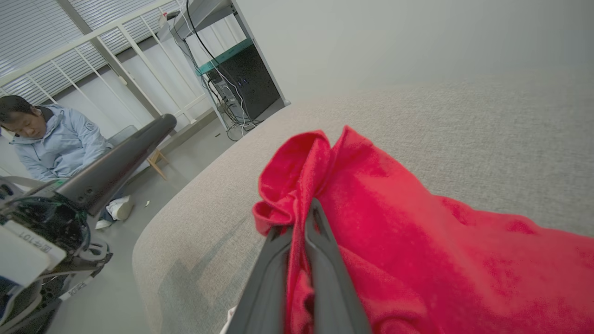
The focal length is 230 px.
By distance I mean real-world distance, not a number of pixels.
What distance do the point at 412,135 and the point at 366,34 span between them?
1.765 feet

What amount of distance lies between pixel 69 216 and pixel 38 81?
8.142 feet

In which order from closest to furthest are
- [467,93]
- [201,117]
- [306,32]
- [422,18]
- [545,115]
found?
[545,115] → [467,93] → [422,18] → [306,32] → [201,117]

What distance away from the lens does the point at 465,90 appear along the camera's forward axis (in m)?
0.278

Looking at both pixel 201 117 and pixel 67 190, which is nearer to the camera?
pixel 67 190

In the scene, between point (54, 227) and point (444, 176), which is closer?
point (54, 227)

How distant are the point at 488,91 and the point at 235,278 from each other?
337 mm

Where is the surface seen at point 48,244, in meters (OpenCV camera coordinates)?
(-0.122, 0.028, 0.109)

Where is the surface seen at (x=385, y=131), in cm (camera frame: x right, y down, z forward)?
(11.2, -6.9, 28.5)

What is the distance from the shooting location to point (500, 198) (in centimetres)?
14.8

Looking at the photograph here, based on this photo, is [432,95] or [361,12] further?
[361,12]

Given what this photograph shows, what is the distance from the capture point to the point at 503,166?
16.5cm

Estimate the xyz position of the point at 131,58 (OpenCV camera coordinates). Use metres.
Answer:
(-1.500, -1.174, 2.041)

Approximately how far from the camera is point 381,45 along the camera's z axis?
62.9 centimetres

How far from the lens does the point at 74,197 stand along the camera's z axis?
118 mm

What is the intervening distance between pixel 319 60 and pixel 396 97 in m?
0.539

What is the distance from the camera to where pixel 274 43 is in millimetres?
875

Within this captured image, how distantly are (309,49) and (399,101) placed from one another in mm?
585

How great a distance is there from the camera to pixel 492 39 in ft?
1.515

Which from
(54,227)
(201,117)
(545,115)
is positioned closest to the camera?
(54,227)

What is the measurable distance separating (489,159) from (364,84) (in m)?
0.655

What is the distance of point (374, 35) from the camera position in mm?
620

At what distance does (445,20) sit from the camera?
495mm
